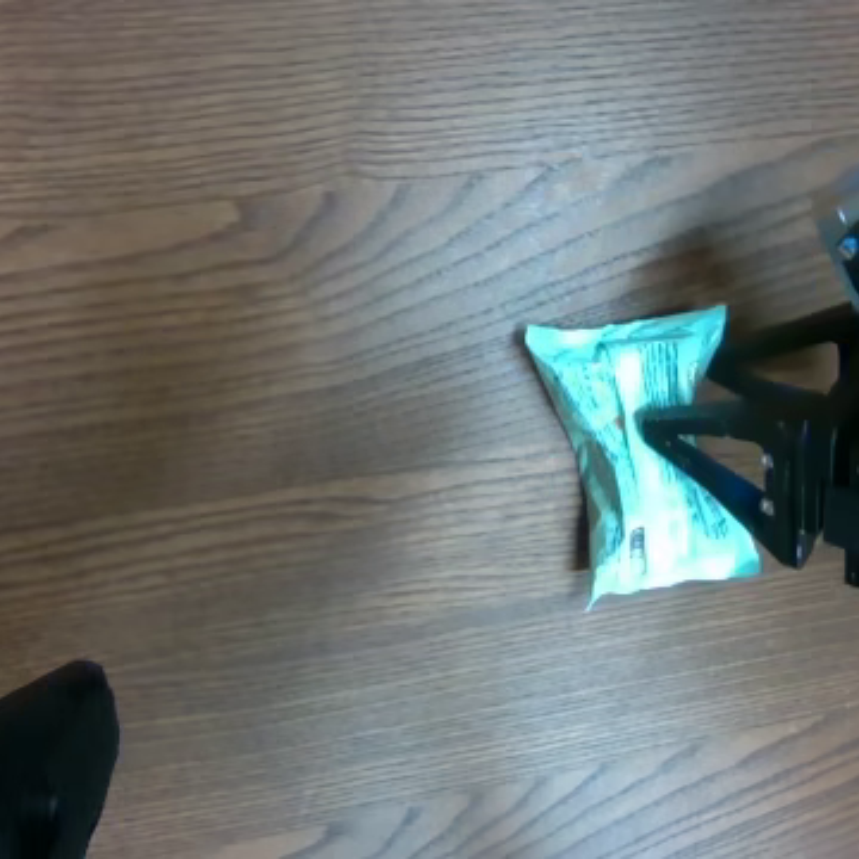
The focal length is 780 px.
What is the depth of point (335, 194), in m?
0.324
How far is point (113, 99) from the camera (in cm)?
30.6
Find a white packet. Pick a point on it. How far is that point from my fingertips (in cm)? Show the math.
Where the fingertips would meet: pixel (501, 706), depth: about 9.5 cm
White packet: pixel (619, 371), depth: about 33.6 cm
Forward = object depth - fingertip depth = 33.6 - 9.5 = 24.1 cm
Right of the fingertips: about 4.9 cm
Down from the fingertips: about -6.0 cm
Total distance = sqrt(forward^2 + right^2 + down^2) = sqrt(24.1^2 + 4.9^2 + (-6.0)^2) = 25.3 cm
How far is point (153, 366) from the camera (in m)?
0.324
